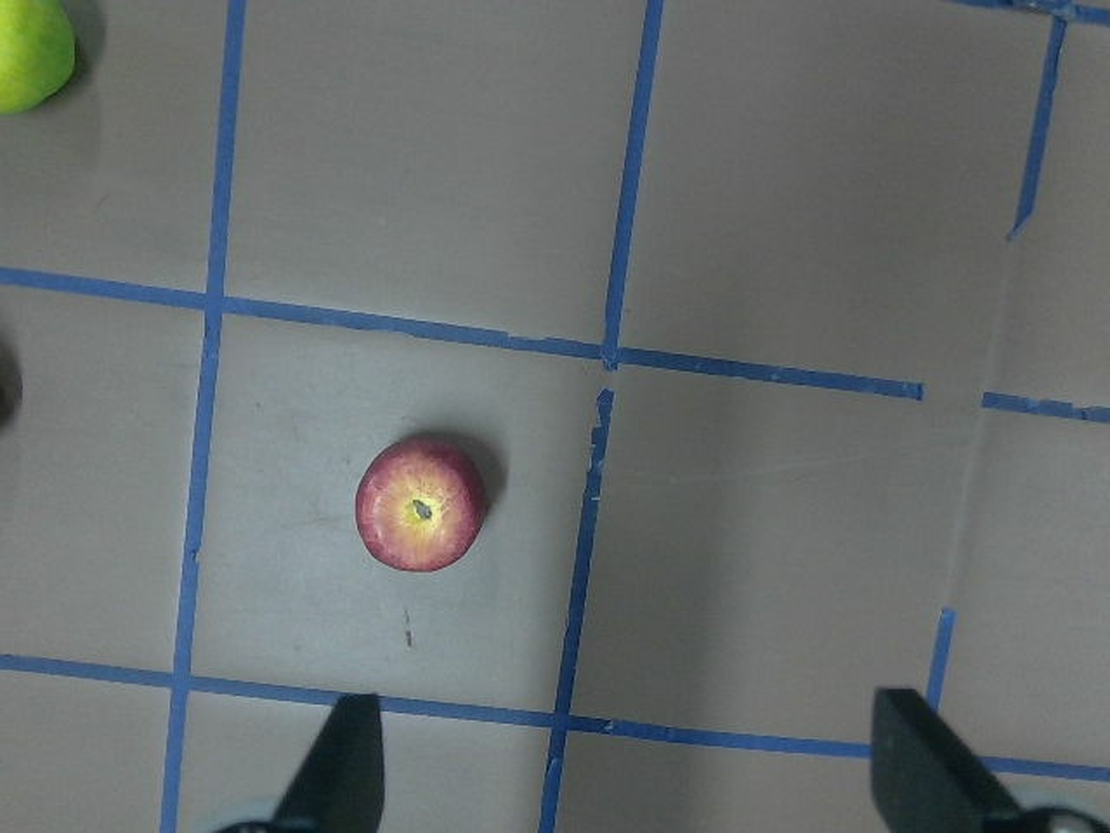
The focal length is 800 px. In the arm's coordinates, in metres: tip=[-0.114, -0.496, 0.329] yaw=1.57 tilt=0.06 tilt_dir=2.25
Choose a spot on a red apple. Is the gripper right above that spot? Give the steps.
Red apple: at (422, 493)
Spot straight below the gripper: (559, 470)
Offset right in the image ~ -0.076 m
Offset up in the image ~ -0.002 m
Image right, in the arm's axes = (cos(yaw), sin(yaw)) = (cos(1.57), sin(1.57)) = (0.001, 1.000)
Image up, in the arm's axes = (-sin(yaw), cos(yaw)) = (-1.000, 0.001)
Move = offset right * image right + offset up * image up = -0.076 * (0.001, 1.000) + (-0.002) * (-1.000, 0.001) = (0.002, -0.076) m
Goal = tip + move = (-0.114, -0.496) + (0.002, -0.076) = (-0.112, -0.572) m
Distance to move = sqrt(0.002**2 + (-0.076)**2) = 0.076 m
Lined up (within 0.02 m)? 0.076 >= 0.02, so no
